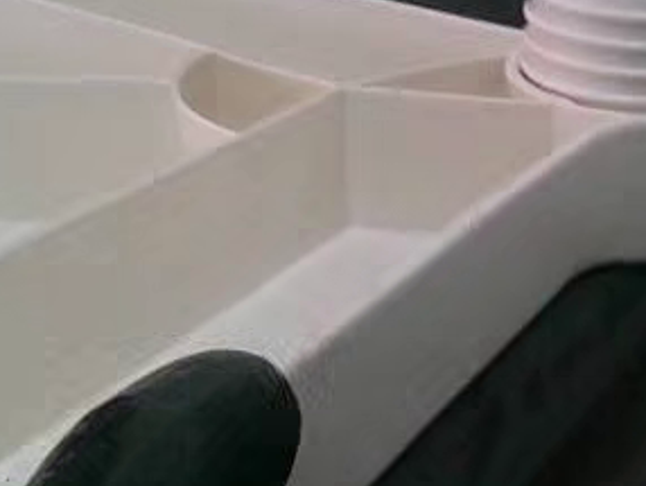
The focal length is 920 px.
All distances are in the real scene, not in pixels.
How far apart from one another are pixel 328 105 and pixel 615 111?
0.05 metres

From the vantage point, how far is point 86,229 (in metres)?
0.14

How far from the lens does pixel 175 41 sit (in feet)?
0.67

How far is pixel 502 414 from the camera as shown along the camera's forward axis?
146 mm

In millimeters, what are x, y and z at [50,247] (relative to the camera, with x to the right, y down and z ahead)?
(-38, 1, 139)

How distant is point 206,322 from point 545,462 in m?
0.07

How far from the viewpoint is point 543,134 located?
0.546ft

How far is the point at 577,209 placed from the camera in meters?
0.16

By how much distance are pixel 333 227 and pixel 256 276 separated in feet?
0.07

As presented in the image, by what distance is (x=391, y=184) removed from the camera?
0.598 ft

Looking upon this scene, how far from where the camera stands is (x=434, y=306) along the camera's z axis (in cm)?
13.1

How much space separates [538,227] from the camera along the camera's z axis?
152 millimetres

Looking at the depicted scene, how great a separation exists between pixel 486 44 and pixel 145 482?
0.15 metres

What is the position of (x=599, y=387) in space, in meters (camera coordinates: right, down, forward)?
(0.048, 0.025, 0.152)

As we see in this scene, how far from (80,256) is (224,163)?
31mm

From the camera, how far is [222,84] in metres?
0.20

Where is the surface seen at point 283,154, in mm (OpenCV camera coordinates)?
(-7, -16, 171)
